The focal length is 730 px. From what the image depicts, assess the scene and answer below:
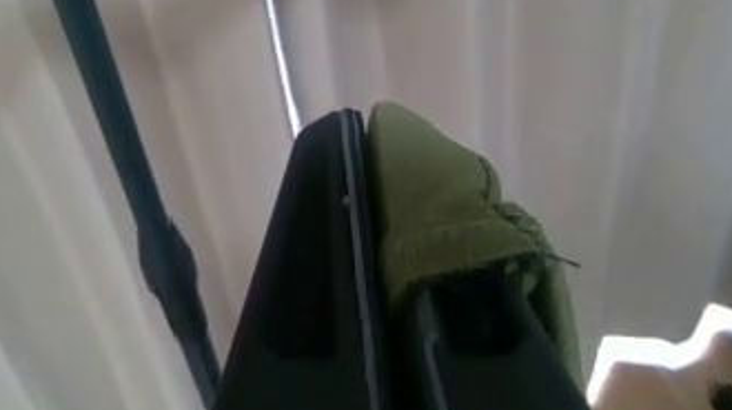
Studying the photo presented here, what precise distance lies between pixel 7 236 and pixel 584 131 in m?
0.668

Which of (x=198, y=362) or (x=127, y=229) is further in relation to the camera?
(x=127, y=229)

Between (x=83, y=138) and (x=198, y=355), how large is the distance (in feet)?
0.992

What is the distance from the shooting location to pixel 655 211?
102.7cm

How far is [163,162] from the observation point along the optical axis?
762 millimetres

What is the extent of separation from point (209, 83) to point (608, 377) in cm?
88.4

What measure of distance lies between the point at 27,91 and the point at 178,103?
148mm

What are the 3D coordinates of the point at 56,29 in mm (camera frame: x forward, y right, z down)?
(607, -272, -155)

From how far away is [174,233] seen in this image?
0.424m

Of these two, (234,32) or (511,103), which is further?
(511,103)

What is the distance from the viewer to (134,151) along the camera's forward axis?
0.377m

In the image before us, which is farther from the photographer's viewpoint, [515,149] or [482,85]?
[515,149]

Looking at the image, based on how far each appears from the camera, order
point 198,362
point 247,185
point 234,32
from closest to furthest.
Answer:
1. point 198,362
2. point 234,32
3. point 247,185

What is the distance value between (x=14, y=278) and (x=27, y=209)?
0.314ft

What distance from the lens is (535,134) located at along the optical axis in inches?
34.66

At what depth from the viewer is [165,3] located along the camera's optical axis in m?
0.645

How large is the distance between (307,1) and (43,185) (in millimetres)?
327

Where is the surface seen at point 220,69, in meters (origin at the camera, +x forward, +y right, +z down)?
(0.691, -0.143, -0.133)

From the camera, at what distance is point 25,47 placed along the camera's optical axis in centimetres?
60.4

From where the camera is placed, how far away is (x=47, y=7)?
1.949 ft

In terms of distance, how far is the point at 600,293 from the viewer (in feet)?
3.581

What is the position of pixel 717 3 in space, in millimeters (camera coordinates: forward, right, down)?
(830, 393, -229)

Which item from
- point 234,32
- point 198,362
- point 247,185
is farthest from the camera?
point 247,185
